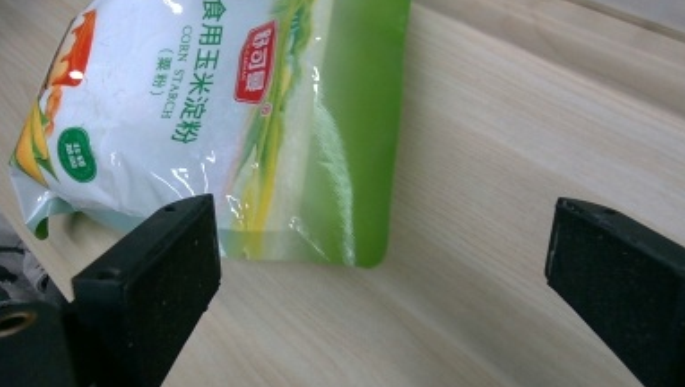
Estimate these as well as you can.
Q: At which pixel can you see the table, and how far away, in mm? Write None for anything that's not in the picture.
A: (551, 110), 167 mm
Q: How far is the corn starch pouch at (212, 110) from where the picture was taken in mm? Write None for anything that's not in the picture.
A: 163
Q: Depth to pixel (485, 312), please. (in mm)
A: 153
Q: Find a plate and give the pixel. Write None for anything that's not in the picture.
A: None
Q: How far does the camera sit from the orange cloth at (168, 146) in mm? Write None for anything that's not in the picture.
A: None
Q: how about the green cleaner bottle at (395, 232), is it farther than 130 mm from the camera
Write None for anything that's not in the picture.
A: None
